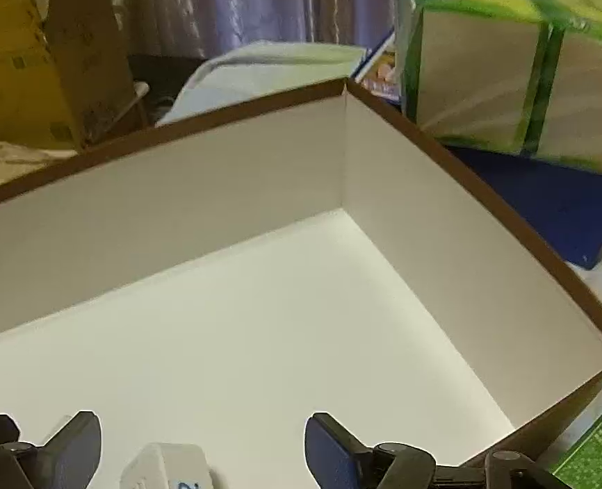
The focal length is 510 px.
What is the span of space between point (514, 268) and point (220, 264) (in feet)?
0.684

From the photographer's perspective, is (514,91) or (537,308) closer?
(537,308)

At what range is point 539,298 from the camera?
23.9 centimetres

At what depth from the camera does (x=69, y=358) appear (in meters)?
0.314

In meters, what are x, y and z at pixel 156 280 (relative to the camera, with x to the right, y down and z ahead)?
(-0.103, 0.025, 0.363)

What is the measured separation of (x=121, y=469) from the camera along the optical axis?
263mm

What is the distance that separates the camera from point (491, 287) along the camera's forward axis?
273 millimetres

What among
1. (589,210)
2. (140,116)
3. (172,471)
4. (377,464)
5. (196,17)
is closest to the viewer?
(377,464)

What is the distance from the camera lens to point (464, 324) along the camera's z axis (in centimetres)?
30.8

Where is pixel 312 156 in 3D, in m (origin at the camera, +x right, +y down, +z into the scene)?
(0.009, -0.062, 0.366)

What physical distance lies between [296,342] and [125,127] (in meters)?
1.068

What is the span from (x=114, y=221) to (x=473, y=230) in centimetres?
21.9

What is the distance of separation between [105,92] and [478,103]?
1001 millimetres

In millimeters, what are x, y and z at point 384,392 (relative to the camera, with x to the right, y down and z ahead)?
(53, 87, 303)

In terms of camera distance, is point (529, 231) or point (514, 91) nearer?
point (529, 231)

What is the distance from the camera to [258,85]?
559 mm

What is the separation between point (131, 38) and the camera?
1653mm

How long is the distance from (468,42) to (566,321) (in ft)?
0.530

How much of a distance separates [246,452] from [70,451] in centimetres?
19.1

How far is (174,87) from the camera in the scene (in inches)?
57.63

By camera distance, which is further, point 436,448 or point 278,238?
point 278,238

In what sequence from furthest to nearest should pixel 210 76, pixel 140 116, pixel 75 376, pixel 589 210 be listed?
pixel 140 116 → pixel 210 76 → pixel 589 210 → pixel 75 376

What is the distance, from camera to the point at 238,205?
363mm
